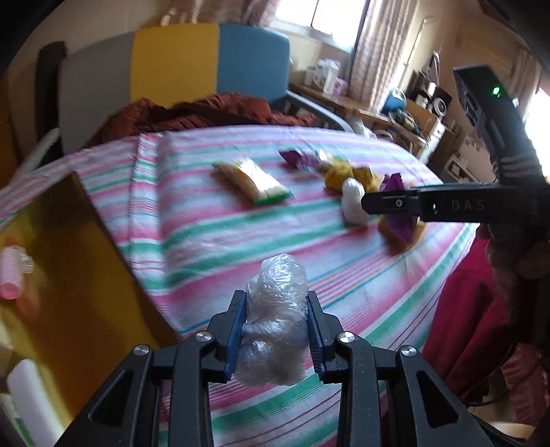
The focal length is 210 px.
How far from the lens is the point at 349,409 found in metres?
0.042

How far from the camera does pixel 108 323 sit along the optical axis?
13.5 centimetres

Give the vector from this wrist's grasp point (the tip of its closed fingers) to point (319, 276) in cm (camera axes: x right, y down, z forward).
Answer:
(4.8, 0.2, 8.2)

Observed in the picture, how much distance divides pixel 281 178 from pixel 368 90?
148.9cm

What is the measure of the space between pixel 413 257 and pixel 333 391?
0.748 feet

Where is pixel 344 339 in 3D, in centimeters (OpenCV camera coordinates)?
(2.7, 3.8, 7.2)

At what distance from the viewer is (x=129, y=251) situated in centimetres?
18.3

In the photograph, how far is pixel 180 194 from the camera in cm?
25.3

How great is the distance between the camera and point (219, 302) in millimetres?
174

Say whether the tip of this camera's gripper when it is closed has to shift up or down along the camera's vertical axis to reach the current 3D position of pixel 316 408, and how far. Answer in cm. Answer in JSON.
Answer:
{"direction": "down", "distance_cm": 9.8}

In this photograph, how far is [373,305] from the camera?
20.0 centimetres

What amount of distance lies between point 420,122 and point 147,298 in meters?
2.408

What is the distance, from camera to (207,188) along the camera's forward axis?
269 mm

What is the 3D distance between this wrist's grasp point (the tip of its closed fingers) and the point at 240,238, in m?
0.108

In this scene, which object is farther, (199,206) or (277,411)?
(199,206)

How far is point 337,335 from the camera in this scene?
7.5 centimetres

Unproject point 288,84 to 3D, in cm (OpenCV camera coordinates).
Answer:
(10.2, -104.1, 111.7)

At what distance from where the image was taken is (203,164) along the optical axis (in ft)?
1.004

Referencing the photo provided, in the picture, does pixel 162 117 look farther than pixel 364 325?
Yes

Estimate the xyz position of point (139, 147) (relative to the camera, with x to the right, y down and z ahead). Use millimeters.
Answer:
(-251, -174, 307)

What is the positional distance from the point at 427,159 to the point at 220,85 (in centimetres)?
233.3

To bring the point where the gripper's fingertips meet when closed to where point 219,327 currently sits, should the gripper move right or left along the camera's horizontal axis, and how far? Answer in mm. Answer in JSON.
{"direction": "left", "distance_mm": 23}

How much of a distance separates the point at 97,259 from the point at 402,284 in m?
0.360

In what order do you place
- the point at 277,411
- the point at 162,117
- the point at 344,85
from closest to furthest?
the point at 277,411 → the point at 162,117 → the point at 344,85

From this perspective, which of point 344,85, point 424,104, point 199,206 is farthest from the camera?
point 424,104

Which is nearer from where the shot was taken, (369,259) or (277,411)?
(277,411)

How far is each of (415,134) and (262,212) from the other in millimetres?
1879
